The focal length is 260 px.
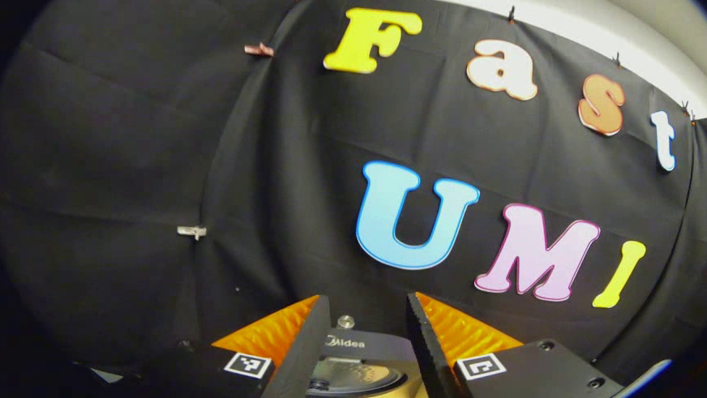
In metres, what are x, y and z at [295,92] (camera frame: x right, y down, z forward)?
(-0.207, -0.409, 0.822)

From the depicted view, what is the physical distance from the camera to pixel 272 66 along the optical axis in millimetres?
855

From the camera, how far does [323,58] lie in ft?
2.717

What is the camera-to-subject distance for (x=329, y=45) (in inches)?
32.42

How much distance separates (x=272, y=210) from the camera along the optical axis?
2.704 ft

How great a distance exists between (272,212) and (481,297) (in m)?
0.711

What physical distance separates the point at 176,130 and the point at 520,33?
1226mm

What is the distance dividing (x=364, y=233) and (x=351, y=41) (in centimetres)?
76.7

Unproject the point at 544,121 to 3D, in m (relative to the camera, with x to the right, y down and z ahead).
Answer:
(0.574, -0.257, 0.604)

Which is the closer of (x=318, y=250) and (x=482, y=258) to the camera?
(x=482, y=258)

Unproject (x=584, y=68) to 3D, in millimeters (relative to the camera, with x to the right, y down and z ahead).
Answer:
(799, -499, 521)

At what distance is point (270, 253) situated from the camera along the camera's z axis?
0.833 meters

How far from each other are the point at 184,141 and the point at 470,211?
88.9 centimetres

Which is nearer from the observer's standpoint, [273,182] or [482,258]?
[482,258]

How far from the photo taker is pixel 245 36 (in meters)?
0.730

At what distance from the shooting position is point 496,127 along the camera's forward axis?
2.154 feet

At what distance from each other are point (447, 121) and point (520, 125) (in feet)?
0.752

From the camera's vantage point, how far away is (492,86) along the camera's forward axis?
26.12 inches

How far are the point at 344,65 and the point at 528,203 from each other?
78.3cm

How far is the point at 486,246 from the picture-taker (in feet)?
2.159
